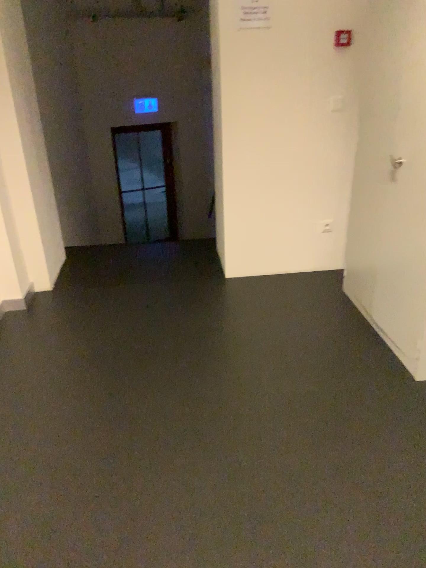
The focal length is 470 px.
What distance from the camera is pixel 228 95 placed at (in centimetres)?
288

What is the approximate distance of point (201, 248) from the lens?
401 cm

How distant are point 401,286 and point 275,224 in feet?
3.75

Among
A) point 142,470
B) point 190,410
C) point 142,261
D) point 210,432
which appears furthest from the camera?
point 142,261

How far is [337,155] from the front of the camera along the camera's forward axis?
3100 mm

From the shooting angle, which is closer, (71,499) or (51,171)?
(71,499)

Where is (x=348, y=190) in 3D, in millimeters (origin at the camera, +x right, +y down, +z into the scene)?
(897, -572, 3105)

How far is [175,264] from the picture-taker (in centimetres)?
368

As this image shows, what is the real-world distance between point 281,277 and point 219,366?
115 cm

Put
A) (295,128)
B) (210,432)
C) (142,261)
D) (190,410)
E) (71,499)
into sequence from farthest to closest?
(142,261)
(295,128)
(190,410)
(210,432)
(71,499)

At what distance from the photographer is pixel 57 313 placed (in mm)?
2965

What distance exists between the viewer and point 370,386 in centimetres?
222

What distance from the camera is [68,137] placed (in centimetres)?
462

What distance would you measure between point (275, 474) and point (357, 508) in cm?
31

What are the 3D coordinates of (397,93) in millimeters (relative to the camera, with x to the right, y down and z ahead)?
(874, -872, 2229)

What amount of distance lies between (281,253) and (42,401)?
189 cm

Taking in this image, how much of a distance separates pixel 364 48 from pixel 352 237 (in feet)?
3.53

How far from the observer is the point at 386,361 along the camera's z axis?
2391 millimetres

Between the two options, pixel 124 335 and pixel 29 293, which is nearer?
pixel 124 335

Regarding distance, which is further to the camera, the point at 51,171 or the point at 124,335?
the point at 51,171

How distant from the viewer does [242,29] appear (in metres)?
2.73

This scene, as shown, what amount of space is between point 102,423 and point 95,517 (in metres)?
0.47

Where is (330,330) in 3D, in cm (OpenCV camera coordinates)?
(67, 30, 269)
